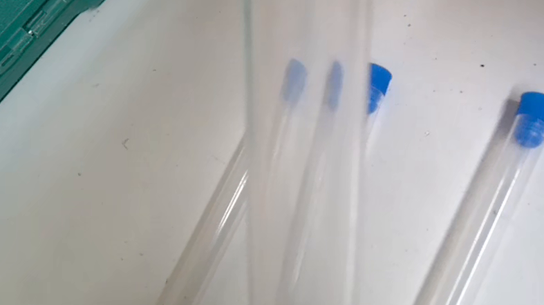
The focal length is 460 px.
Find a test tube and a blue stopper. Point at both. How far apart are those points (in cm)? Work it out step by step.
Test tube: at (450, 285), depth ≈ 19.2 cm
Blue stopper: at (537, 110), depth ≈ 20.2 cm
Difference in the image plane ≈ 7.9 cm
Depth difference = 20.2 - 19.2 = 1.0 cm
Straight-line distance = √(difference in the image plane² + depth difference²) = √(7.9² + 1.0²) = 8.0 cm
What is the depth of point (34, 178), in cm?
24.7
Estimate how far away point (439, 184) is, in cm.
20.7
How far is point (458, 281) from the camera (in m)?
0.192
